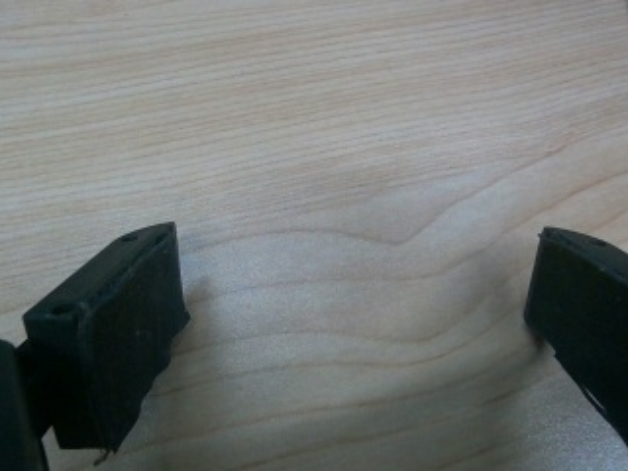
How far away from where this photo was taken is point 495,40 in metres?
0.156

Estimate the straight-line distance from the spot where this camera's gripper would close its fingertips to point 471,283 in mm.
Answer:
35

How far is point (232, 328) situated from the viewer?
0.363ft

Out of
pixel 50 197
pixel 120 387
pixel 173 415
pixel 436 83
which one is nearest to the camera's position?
pixel 120 387

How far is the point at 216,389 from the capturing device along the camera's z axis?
105 mm

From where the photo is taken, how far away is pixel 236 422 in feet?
0.335

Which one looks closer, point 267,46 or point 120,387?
point 120,387

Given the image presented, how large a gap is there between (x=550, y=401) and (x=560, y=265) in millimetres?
44

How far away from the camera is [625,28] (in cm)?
16.4

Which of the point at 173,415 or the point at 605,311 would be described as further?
the point at 173,415

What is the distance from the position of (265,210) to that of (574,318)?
8.0 cm

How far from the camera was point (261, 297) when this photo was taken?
0.114 m

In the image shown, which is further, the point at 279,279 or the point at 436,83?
the point at 436,83

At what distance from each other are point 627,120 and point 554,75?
0.093 feet

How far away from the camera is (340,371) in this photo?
108mm

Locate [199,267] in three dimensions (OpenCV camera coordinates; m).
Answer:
(-0.031, 0.009, 0.117)

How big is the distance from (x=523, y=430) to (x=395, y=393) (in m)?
0.033

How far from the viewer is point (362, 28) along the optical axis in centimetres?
15.6

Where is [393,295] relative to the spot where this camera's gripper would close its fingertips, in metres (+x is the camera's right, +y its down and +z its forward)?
(0.011, 0.009, 0.003)

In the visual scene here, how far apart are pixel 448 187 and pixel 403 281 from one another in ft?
0.110

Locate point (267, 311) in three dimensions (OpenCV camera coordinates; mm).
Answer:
(-12, 20, 113)

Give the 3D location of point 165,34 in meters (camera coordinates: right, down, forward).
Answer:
(-0.053, -0.072, 0.152)

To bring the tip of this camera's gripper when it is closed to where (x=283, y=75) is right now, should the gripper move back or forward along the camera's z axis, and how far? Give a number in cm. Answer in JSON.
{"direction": "forward", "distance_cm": 3.1}

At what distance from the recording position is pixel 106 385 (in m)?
0.066

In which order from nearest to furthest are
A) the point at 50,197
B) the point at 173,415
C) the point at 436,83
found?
the point at 173,415, the point at 50,197, the point at 436,83

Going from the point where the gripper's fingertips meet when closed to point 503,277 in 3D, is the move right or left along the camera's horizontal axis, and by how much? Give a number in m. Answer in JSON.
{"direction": "right", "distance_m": 0.043}

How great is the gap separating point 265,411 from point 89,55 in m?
0.131
